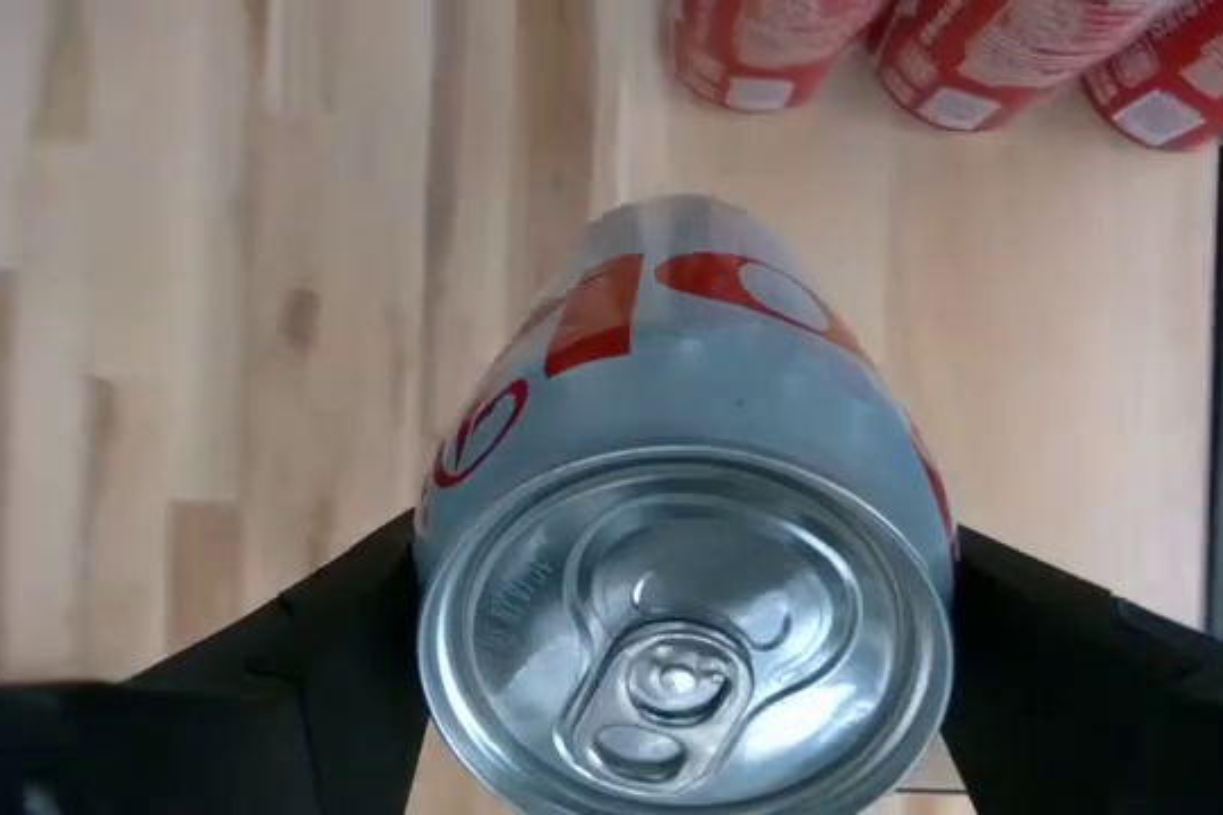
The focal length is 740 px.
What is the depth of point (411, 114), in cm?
38.6
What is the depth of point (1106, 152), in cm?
23.4
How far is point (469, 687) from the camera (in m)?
0.081
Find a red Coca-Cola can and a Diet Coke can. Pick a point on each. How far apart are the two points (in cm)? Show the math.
Red Coca-Cola can: pixel (755, 46), depth ≈ 18.8 cm
Diet Coke can: pixel (685, 564), depth ≈ 7.5 cm
Offset across the image ≈ 11.3 cm
Depth offset = 18.8 - 7.5 = 11.3 cm
Straight-line distance = sqrt(offset across the image^2 + depth offset^2) = sqrt(11.3^2 + 11.3^2) = 16.0 cm
